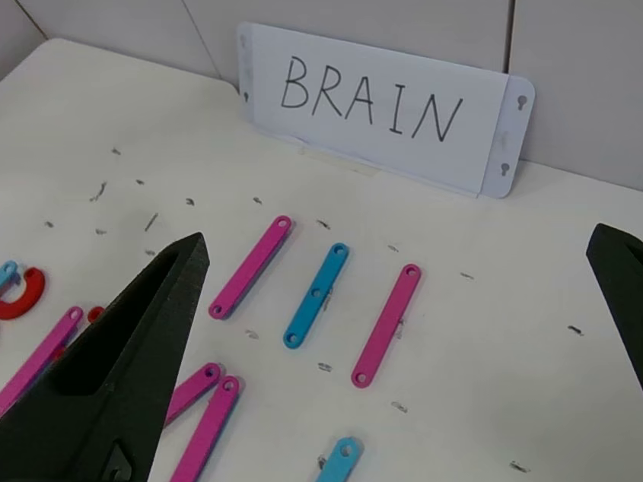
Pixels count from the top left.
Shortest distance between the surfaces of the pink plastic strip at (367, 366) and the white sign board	10 cm
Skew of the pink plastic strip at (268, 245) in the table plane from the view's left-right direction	57°
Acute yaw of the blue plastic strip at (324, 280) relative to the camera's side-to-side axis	63°
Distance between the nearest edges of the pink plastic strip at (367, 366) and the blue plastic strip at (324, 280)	6 cm
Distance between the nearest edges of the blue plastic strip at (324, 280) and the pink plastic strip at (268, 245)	5 cm
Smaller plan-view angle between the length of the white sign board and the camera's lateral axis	31°
